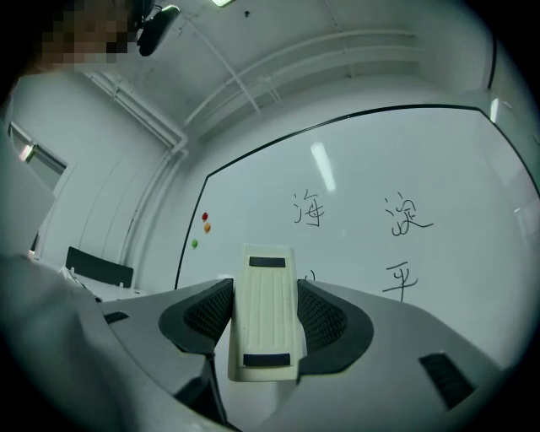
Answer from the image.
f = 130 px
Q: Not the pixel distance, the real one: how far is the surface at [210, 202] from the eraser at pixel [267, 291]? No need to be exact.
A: 45 cm
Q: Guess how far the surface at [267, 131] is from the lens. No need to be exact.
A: 115 cm
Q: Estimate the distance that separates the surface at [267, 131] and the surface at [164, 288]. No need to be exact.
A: 193 cm
